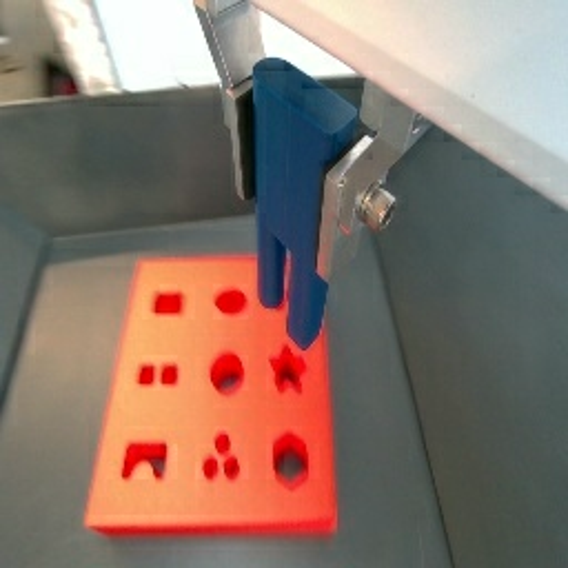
Tell me the width of the red board in the real world. Answer in centimeters.
The width of the red board is 22.9 centimetres.
